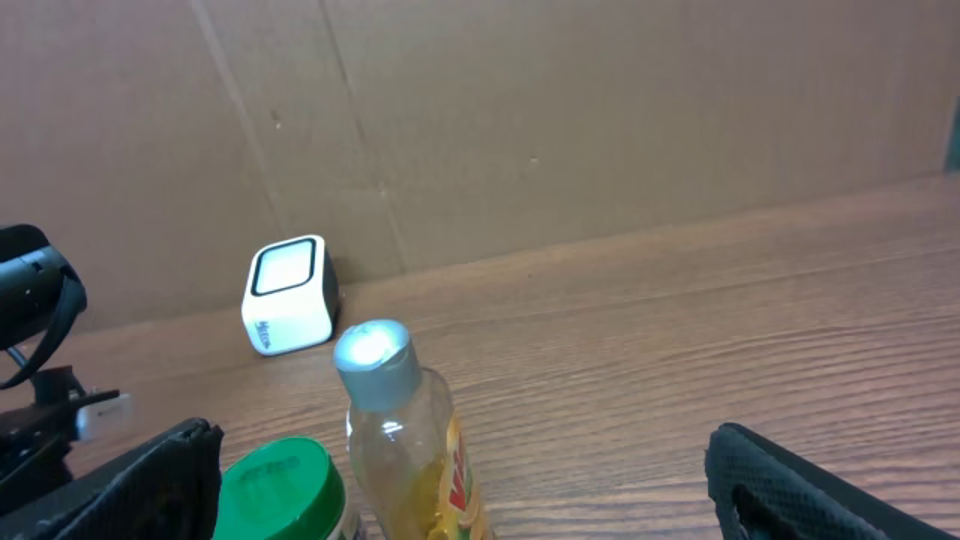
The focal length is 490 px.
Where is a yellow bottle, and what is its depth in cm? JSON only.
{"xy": [405, 440], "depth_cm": 19.3}
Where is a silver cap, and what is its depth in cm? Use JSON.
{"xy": [375, 357], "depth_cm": 18.3}
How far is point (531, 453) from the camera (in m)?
0.331
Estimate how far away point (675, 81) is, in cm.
53.7
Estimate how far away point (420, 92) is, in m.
0.560
